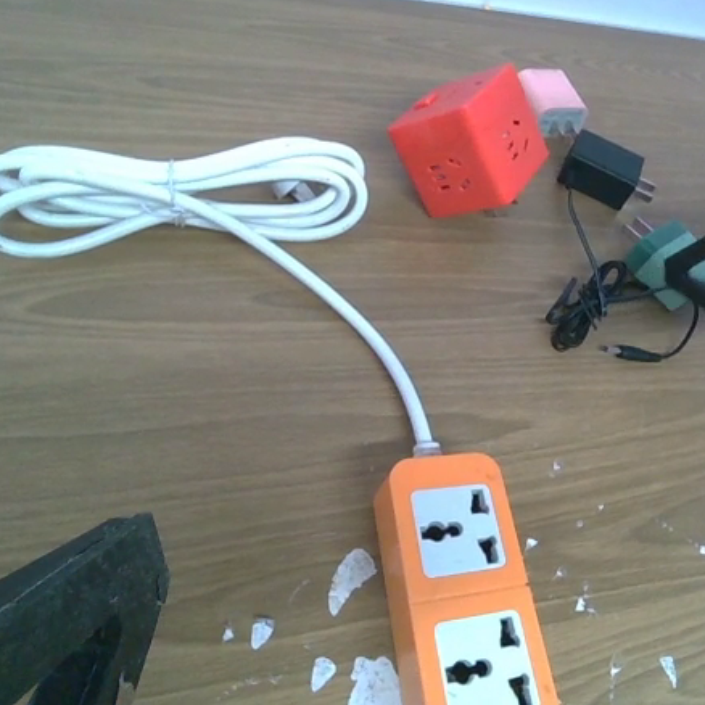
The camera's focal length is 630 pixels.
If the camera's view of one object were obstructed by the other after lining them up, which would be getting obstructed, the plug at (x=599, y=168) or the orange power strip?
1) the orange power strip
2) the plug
2

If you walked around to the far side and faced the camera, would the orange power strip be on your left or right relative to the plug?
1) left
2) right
2

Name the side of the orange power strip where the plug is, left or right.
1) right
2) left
1

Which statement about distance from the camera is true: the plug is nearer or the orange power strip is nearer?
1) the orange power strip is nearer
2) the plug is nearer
1

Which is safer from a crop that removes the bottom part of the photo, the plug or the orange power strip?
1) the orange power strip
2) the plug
2

